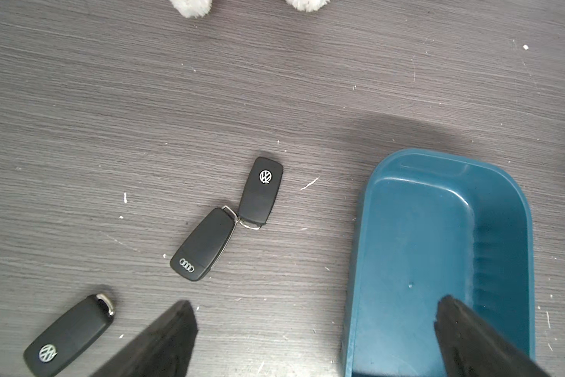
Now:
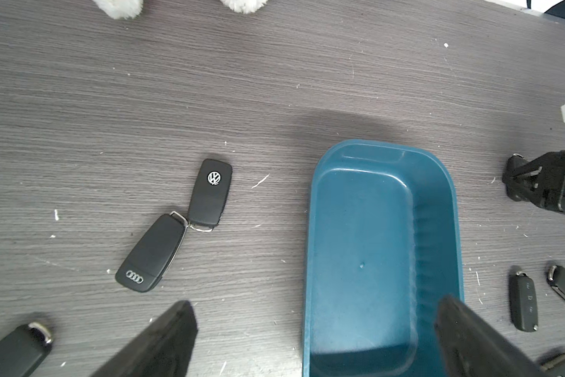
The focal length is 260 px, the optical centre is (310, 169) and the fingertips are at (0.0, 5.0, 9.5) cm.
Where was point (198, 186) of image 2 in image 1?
[249, 183]
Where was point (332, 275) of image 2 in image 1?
[377, 291]
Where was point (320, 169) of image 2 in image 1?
[374, 177]
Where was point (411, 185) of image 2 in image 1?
[474, 203]
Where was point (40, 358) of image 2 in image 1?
[103, 327]
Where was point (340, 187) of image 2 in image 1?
[393, 198]
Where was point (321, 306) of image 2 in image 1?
[363, 323]
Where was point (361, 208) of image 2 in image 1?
[414, 222]
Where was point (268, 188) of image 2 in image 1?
[317, 191]
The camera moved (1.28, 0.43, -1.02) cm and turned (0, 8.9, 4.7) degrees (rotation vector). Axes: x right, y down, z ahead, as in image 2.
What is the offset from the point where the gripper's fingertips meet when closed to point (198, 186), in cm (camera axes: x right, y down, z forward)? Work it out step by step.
Match in image 1: (249, 183)
Lens distortion: small
Corrected for the turn = (249, 183) rotated by (0, -8.9, -4.7) degrees = (206, 191)
Disparity in x = 206 - 198 = 8 px, too small to triangulate
Depth by eye ≈ 26.5 cm
Right of the camera ≈ -11.5 cm
Down from the camera ≈ 1.6 cm
From the fingertips = (right, down, depth) - fingertips = (-11.5, 1.6, 26.5) - (0.0, 5.0, 9.5) = (-11.5, -3.4, 17.0) cm
Between the fingers? no
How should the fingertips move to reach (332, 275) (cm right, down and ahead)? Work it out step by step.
Match in image 1: (377, 291)
Lens distortion: small
Corrected for the turn = (377, 291) rotated by (0, -8.9, -4.7) degrees = (345, 283)
Disparity in x = 345 - 332 = 13 px
Pixels from centre = 345 - 310 = 35 px
Depth = (focal length × move right - pixels from centre × move ahead) / disparity = (260 × 1.28 - 35 × (-1.02)) / 13 = (332.8 - (-35.7)) / 13 = 368.5 / 13 = 28.3 cm
Right of the camera ≈ 2.3 cm
Down from the camera ≈ 10.9 cm
From the fingertips = (right, down, depth) - fingertips = (2.3, 10.9, 28.3) - (0.0, 5.0, 9.5) = (2.3, 5.9, 18.8) cm
Between the fingers? no
